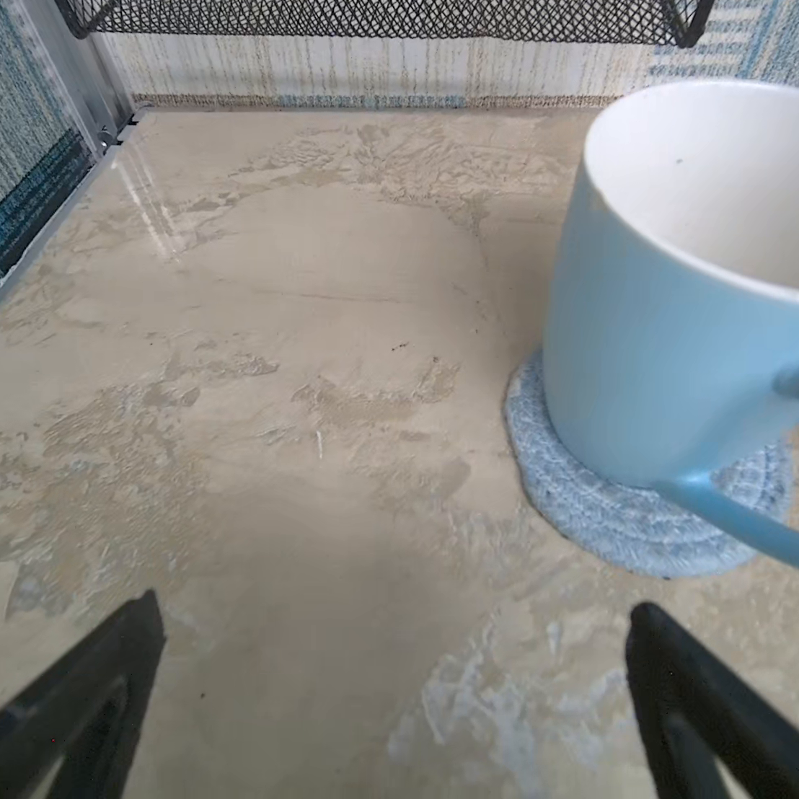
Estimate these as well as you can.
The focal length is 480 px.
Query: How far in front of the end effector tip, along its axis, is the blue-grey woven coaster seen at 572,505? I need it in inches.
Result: 2.8
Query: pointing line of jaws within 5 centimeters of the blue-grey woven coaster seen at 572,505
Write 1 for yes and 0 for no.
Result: 0
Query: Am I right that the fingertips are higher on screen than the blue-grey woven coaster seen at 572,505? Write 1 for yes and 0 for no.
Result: 0
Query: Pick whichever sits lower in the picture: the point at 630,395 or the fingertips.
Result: the fingertips
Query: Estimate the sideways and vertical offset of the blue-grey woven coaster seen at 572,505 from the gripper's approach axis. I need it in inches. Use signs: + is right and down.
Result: 2.6, 1.4
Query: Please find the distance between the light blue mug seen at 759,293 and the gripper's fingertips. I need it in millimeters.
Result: 92
